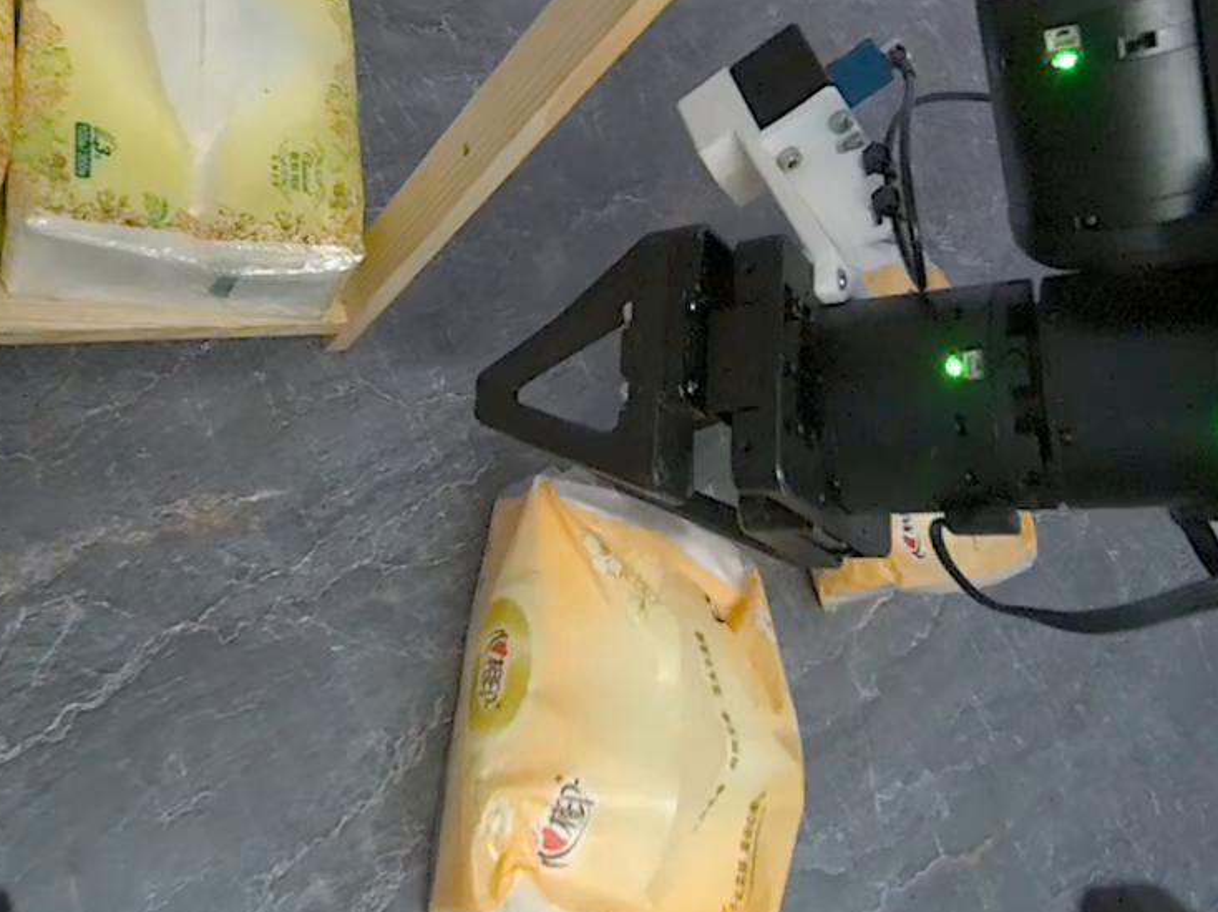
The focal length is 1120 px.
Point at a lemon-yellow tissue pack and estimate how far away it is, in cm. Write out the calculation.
Pixel: (191, 115)
Endpoints: (18, 67), (353, 84)
Span in the image = sqrt((353 - 18)^2 + (84 - 67)^2) = 335 px
Real span ≈ 9.2 cm
Depth = focal length * real span / span in the image = 1120 * 9.2 / 335 = 30.8 cm
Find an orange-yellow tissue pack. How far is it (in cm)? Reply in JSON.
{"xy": [623, 806], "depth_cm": 31.3}
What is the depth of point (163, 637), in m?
0.32
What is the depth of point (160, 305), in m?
0.33
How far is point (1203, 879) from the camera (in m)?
0.50
